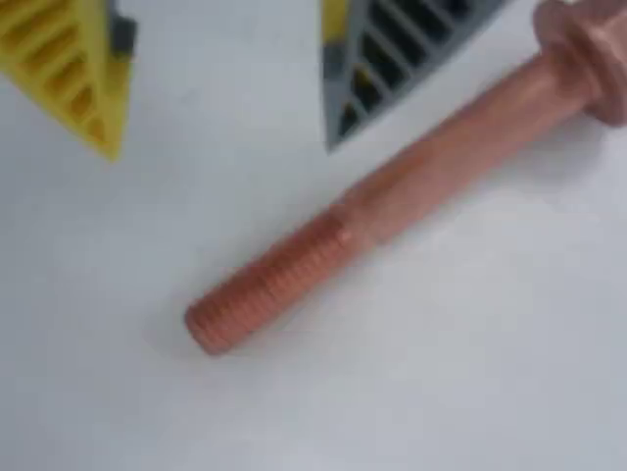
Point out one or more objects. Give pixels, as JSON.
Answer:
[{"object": "copper bolt", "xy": [392, 196]}]

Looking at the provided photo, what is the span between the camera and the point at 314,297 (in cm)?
15.8

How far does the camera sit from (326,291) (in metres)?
0.158

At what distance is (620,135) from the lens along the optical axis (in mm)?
161
